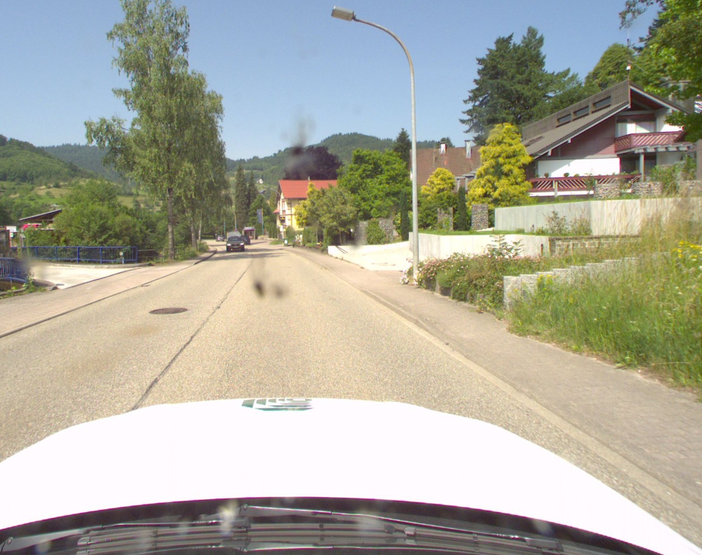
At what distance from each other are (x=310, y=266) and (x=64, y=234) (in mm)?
24549

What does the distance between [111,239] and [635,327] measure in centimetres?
3627

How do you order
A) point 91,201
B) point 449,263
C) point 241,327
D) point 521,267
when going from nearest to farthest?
point 241,327 < point 521,267 < point 449,263 < point 91,201

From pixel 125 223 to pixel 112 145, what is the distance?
49.2ft

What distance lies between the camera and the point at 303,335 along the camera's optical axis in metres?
6.76

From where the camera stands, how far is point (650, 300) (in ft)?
19.5

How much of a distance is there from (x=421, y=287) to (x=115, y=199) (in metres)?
35.1

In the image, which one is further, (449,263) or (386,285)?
(386,285)

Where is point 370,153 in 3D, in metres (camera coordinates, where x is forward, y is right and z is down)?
(39.85, 1.60, -11.24)

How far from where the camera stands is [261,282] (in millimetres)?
14184

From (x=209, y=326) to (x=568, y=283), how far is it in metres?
5.55

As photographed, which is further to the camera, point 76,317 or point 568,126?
point 568,126

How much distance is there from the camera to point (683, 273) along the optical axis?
658 centimetres

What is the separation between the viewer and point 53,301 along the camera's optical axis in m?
10.2

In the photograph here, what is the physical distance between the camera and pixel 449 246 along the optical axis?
20.8m

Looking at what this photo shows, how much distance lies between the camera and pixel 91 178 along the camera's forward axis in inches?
1437

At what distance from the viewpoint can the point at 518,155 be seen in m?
30.8

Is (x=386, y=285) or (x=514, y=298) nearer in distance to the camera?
(x=514, y=298)

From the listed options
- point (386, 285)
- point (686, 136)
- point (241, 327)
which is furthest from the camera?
point (686, 136)

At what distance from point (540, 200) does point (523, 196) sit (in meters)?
3.25

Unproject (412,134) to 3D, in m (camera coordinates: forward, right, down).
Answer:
(12.07, 1.61, -3.89)

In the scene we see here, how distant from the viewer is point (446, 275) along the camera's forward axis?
9791mm

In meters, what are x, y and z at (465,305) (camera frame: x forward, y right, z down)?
(8.77, 2.06, 0.49)
